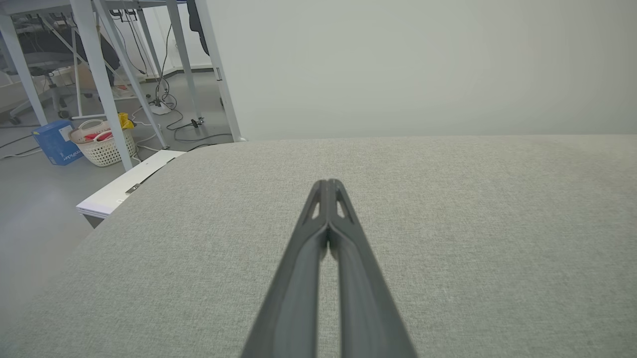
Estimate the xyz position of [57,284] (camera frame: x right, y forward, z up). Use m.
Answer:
(-0.288, 0.249, -0.126)

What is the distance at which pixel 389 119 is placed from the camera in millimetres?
672

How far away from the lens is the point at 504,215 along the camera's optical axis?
268 mm

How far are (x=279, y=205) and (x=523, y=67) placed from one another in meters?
0.651

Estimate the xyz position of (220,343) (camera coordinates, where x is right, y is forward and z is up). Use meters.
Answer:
(-0.080, 0.192, -0.142)

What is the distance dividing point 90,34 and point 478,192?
119.7 cm

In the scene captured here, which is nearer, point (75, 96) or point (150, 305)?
point (150, 305)

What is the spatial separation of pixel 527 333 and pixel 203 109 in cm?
206.9

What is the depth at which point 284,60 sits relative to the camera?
623 mm

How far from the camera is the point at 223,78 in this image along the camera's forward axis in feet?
2.212

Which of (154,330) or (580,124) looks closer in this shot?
(154,330)

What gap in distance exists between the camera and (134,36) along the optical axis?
2.091 m

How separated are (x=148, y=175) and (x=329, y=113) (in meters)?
0.623

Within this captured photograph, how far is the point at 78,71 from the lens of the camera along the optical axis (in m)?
1.880

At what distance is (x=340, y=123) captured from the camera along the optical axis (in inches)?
27.62

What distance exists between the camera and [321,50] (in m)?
0.598

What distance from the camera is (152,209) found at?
0.340 meters

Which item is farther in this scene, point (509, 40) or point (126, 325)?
point (509, 40)

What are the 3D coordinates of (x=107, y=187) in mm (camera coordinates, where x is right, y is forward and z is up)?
(-666, 743, -56)

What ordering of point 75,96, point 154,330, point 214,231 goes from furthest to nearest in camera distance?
point 75,96 → point 214,231 → point 154,330

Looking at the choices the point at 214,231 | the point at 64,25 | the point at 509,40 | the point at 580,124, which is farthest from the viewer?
the point at 64,25

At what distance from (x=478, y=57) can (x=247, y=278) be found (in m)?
0.661

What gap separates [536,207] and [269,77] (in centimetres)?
61.7
